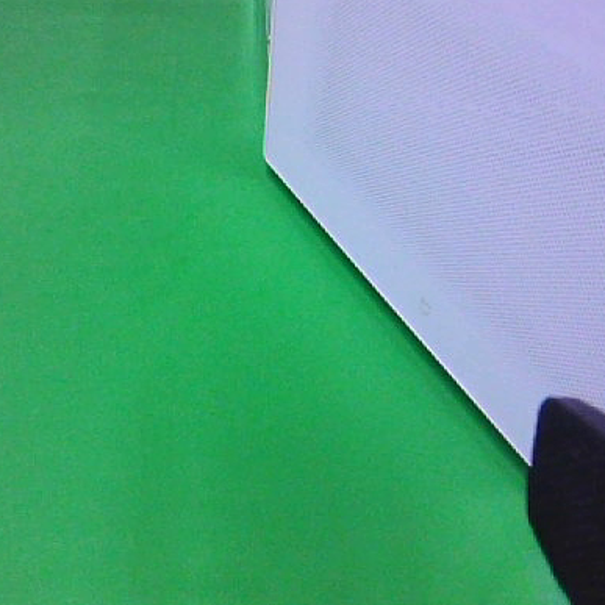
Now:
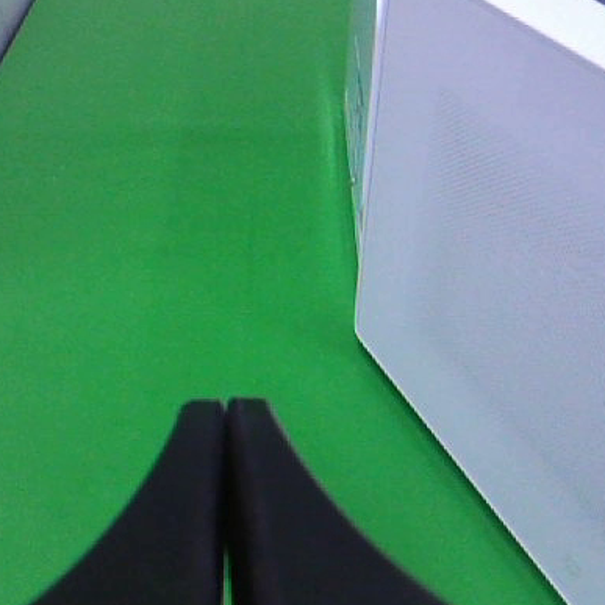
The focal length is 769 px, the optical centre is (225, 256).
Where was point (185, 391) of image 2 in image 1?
[113, 208]
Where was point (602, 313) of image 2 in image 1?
[444, 73]
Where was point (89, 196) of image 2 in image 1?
[24, 51]
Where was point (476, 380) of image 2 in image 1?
[356, 169]
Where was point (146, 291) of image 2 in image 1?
[77, 130]
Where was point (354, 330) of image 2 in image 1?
[263, 158]
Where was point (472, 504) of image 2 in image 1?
[354, 285]
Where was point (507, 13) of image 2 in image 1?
out of view
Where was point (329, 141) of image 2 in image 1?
[248, 10]
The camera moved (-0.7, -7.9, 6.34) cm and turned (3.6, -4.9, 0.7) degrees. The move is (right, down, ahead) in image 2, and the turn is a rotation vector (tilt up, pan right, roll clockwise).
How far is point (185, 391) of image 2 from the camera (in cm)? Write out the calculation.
Same point in image 1: (113, 208)
Lens distortion: small
Without the rotation = (113, 208) rotated by (-3.6, 4.9, -0.7) degrees = (179, 258)
Disparity in y = 258 − 391 = -133 px
Pixels from centre = 258 − 256 = 2 px
Depth = (focal length × move down − pixels from centre × move ahead) / disparity = (769 × (-7.9) − 2 × 6.34) / (-133) = (-6075.1 − 12.68) / (-133) = -6087.78 / (-133) = 45.8 cm
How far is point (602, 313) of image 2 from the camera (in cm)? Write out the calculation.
Same point in image 1: (444, 73)
Lens distortion: small
Without the rotation = (444, 73) rotated by (-3.6, 4.9, -0.7) degrees = (512, 116)
Disparity in y = 116 − 313 = -197 px
Pixels from centre = 116 − 256 = -140 px
Depth = (focal length × move down − pixels from centre × move ahead) / disparity = (769 × (-7.9) − (-140) × 6.34) / (-197) = (-6075.1 − (-887.6)) / (-197) = -5187.5 / (-197) = 26.3 cm
